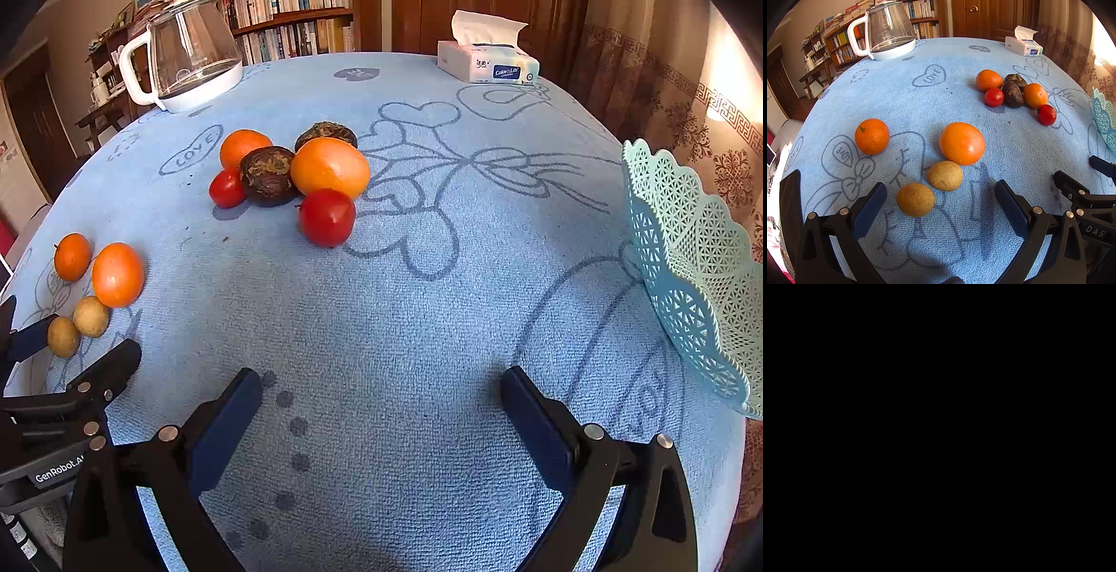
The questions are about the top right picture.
Operator: the tan fruit @ (945, 175), width
(Unit: cm)
Robot: Looks like 3 cm.
